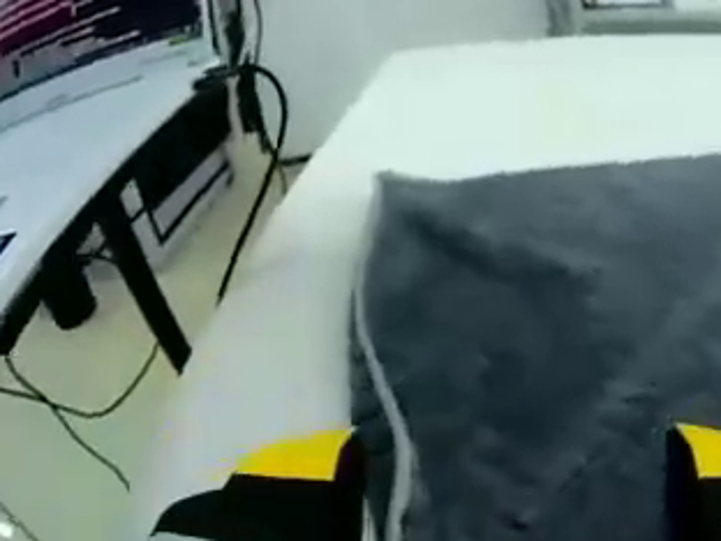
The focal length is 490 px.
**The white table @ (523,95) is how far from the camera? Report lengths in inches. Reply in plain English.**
Seen from the camera, the white table @ (523,95) lies at a depth of 21.4 inches.

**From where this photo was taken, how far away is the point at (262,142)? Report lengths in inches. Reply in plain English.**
The depth of the point at (262,142) is 106.7 inches.

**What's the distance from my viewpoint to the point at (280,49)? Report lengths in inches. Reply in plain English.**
The distance between the lens and the point at (280,49) is 98.1 inches.

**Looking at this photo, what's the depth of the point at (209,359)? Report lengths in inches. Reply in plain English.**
The point at (209,359) lies at roughly 9.9 inches from the camera.

